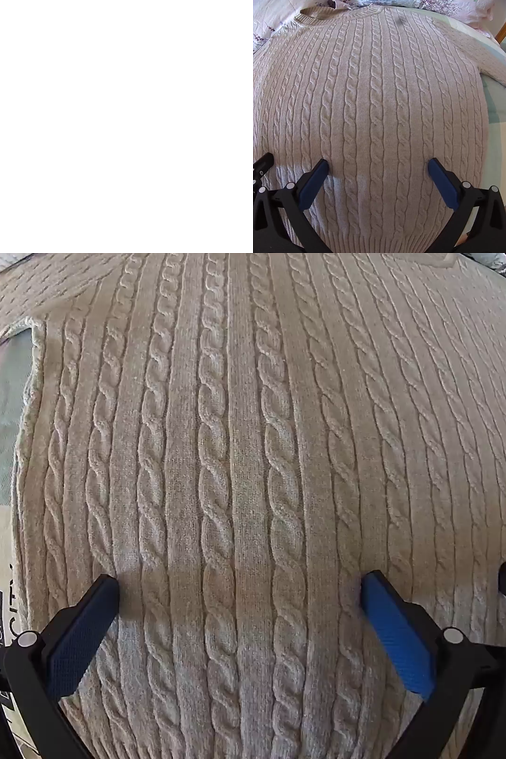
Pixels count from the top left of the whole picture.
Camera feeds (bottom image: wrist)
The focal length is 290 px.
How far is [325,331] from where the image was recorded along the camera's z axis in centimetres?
14.0

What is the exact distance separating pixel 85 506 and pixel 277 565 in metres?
0.089

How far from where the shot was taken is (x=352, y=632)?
11.2 centimetres

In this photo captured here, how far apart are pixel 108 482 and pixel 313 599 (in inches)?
4.04

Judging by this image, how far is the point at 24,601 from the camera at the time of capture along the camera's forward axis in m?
0.104

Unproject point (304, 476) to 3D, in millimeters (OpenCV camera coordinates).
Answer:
(22, -12, 121)

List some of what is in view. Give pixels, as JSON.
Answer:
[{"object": "beige cable-knit sweater", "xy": [241, 422]}]

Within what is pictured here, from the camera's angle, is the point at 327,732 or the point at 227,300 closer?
the point at 327,732

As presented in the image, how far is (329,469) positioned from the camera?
0.122 meters

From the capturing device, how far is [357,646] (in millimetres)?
110

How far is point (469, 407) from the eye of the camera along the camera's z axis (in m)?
0.134

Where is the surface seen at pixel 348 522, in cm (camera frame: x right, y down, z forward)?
(4.1, 0.7, 11.9)

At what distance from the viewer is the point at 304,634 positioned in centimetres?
11.0

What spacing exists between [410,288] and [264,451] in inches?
7.81

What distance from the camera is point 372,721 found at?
104 mm
